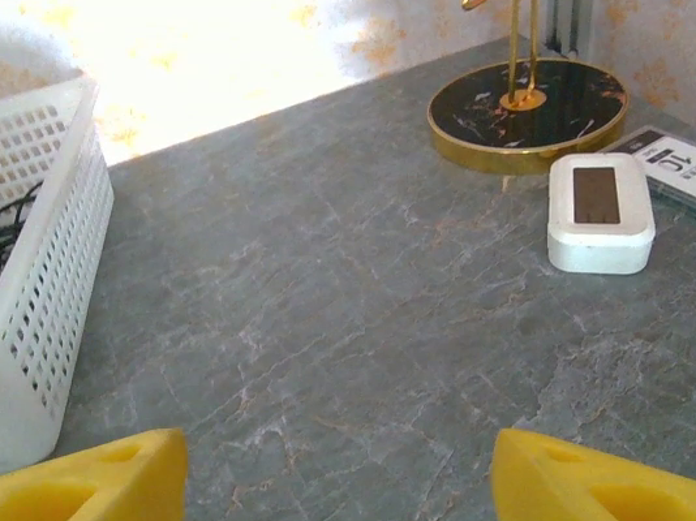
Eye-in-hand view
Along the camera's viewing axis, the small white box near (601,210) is 30 cm out.
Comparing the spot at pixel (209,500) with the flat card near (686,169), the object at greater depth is the flat card near (686,169).
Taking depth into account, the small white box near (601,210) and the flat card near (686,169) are 8 cm apart.
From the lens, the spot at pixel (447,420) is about 25 cm away.
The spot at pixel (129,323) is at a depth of 35 cm.
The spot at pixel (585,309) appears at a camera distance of 28 cm.
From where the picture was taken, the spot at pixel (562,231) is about 29 cm away.
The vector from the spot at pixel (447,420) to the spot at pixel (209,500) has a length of 12 cm.
